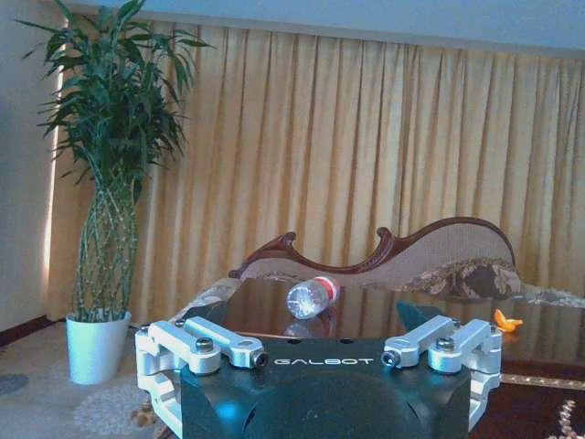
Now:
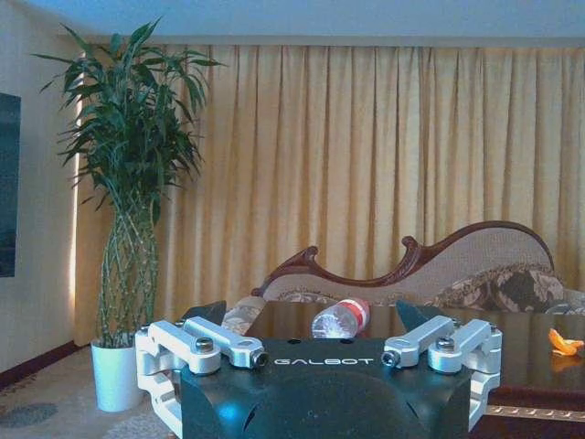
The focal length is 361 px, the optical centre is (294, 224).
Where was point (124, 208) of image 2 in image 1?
[105, 184]
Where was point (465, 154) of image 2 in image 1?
[442, 151]
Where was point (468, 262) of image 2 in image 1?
[437, 255]
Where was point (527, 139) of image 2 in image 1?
[501, 141]
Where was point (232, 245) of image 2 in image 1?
[212, 227]
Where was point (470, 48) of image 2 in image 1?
[454, 48]
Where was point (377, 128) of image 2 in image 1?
[361, 121]
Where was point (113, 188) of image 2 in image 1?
[94, 164]
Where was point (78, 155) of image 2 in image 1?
[57, 127]
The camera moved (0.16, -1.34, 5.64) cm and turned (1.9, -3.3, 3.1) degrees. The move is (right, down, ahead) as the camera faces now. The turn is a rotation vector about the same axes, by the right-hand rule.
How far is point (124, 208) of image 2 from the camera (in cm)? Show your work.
Same point in image 1: (105, 184)
Lens distortion: small
With the camera's turn undone = (105, 184) rotated by (-1.9, 3.3, -3.1) degrees = (130, 206)
Shift in x = 130 - 124 = 6 px, too small to triangulate
Depth by eye ≈ 196.3 cm
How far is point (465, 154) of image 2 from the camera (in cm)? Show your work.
Same point in image 1: (442, 151)
Lens distortion: small
With the camera's turn undone = (442, 151) rotated by (-1.9, 3.3, -3.1) degrees = (462, 153)
Shift in x = 462 - 465 = -3 px, too small to triangulate
Depth by eye ≈ 260.1 cm
